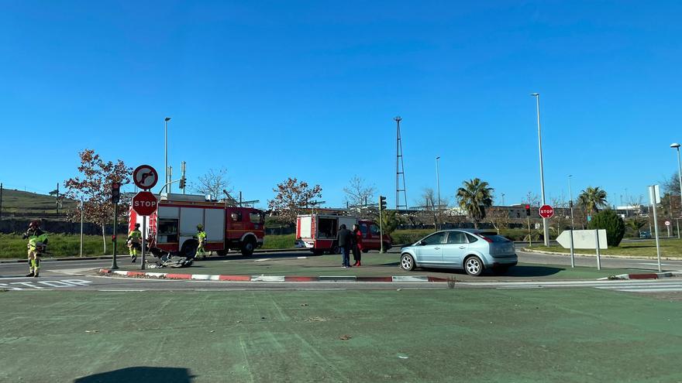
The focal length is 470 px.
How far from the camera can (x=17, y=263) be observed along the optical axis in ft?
84.3

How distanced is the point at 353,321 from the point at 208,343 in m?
2.24

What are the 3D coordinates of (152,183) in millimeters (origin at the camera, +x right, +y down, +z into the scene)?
(-6666, -274, 16453)

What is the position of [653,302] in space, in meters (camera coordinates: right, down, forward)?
(6.11, 2.17, 9.10)

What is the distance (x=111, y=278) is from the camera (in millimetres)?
15172

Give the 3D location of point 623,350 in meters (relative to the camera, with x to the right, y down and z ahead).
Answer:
(3.31, 1.87, 5.46)

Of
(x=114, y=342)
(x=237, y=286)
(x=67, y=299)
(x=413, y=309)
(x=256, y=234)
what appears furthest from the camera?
(x=256, y=234)

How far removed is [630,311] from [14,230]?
48031 mm

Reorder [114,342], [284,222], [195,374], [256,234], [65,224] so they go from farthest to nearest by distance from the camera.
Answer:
1. [284,222]
2. [65,224]
3. [256,234]
4. [114,342]
5. [195,374]

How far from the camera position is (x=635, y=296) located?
386 inches

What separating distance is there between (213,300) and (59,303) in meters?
2.97

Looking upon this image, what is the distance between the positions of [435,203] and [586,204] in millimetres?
23972

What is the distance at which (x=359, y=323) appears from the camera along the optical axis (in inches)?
273

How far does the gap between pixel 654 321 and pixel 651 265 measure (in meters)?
14.9

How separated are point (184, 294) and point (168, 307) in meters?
1.92

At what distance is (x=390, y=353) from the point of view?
5.25 meters

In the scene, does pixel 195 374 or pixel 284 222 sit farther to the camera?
pixel 284 222

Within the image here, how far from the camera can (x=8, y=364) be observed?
16.3 feet

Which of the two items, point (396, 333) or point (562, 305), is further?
point (562, 305)

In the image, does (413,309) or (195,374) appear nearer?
(195,374)

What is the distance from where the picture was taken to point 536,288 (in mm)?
11461

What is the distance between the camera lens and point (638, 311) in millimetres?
8031

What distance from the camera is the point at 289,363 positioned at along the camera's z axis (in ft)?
15.9
